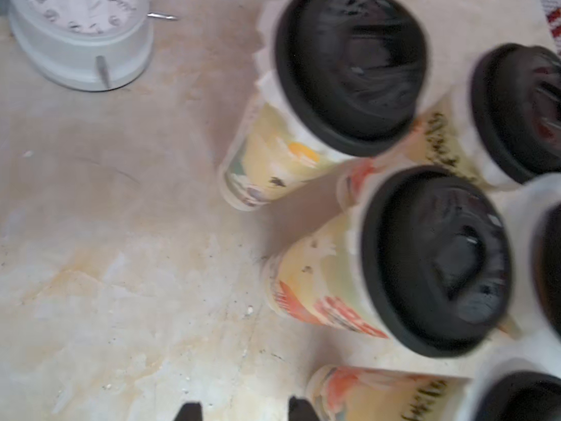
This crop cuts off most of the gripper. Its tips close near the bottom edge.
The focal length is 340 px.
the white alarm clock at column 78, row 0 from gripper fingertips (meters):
0.311
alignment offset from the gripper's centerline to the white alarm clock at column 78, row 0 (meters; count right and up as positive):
[-0.132, 0.113]
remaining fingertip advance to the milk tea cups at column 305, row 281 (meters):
0.125
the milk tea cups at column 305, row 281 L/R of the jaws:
right
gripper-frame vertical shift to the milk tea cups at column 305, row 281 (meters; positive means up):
-0.047
